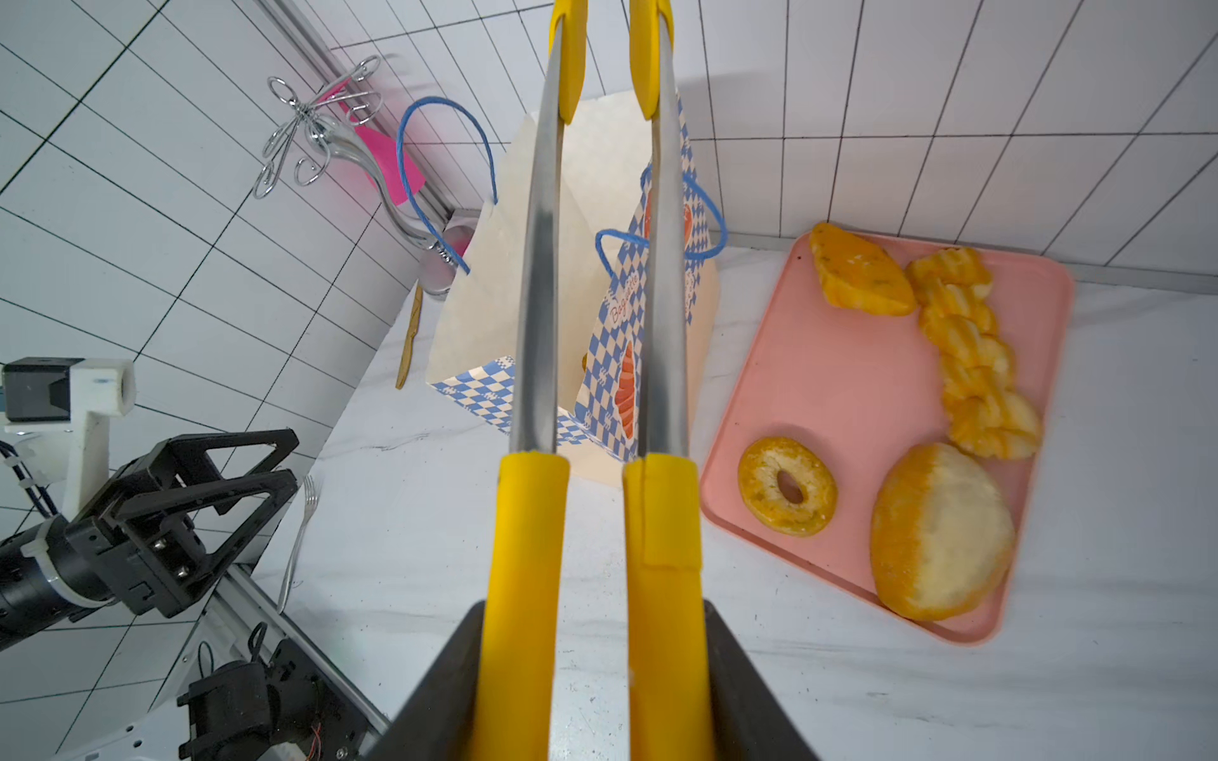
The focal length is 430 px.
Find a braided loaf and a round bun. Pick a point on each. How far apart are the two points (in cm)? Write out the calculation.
Braided loaf: pixel (996, 421), depth ≈ 39.7 cm
Round bun: pixel (793, 503), depth ≈ 44.6 cm
Gap in the image plane ≈ 18.7 cm
Depth gap = 44.6 - 39.7 = 4.9 cm
Total distance = √(gap in the image plane² + depth gap²) = √(18.7² + 4.9²) = 19.3 cm
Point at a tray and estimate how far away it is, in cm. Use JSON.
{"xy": [839, 384], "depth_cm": 48.0}
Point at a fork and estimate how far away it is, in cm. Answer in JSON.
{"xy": [310, 489], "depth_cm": 72.4}
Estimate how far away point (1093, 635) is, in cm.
34.0
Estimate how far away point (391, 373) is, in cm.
76.7
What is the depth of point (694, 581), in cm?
7.1
